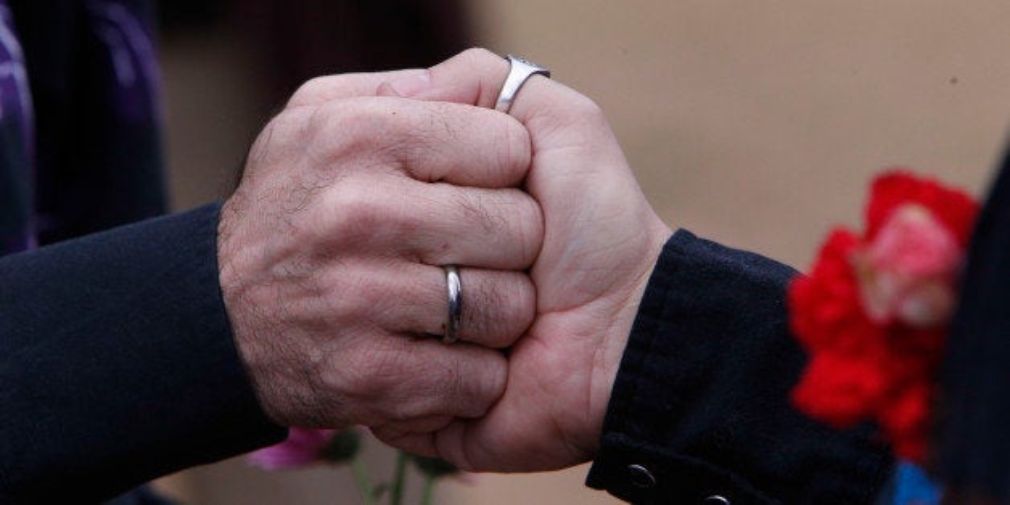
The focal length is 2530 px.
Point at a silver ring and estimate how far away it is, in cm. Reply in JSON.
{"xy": [452, 304], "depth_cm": 76.0}
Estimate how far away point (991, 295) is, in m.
0.50
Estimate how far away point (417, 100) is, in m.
0.78
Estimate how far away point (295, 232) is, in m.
0.76
